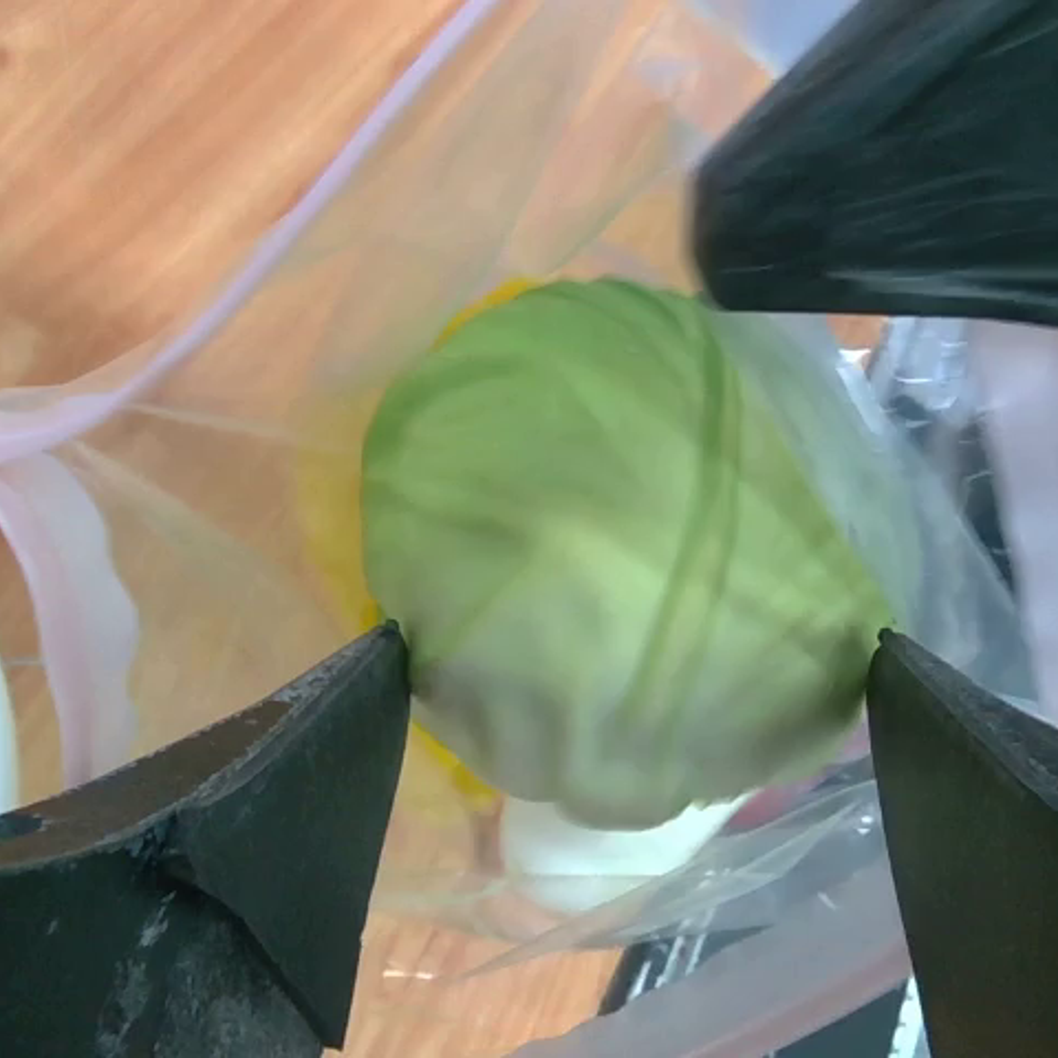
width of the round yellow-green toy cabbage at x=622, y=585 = 6.4 centimeters.
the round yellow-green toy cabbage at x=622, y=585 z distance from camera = 13.0 centimeters.
